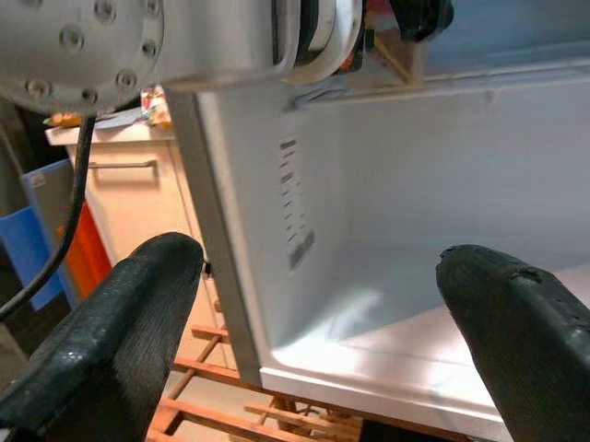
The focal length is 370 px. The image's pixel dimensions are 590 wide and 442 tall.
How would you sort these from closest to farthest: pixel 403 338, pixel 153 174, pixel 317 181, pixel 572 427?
pixel 572 427 < pixel 403 338 < pixel 317 181 < pixel 153 174

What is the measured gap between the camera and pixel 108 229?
0.983 metres

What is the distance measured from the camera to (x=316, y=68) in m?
0.188

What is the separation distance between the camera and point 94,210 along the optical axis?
0.969 metres

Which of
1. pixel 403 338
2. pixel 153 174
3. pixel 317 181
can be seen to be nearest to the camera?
pixel 403 338

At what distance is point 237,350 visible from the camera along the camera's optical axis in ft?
0.985

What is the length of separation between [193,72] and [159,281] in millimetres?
79

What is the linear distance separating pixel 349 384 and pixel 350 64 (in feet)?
0.726

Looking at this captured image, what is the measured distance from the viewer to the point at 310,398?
0.961 ft

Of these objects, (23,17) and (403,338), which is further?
(403,338)

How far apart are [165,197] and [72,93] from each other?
0.795m

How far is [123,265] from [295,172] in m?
0.245

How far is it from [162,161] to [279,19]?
28.80 inches

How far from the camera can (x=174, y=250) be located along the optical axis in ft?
0.277

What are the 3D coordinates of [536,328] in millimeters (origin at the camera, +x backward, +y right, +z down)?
(-65, 43, 20)

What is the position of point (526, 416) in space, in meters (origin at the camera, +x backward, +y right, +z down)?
(-0.069, 0.044, 0.038)

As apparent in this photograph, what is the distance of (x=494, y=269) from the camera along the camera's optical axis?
3.08 inches

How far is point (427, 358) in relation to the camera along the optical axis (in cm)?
27.2

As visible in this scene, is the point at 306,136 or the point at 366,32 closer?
the point at 366,32

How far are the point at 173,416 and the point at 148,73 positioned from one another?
11.21 inches

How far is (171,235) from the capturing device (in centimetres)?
9.0

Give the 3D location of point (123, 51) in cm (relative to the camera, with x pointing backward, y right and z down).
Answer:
(-10.3, -4.8, -4.7)

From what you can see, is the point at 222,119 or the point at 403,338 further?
the point at 403,338
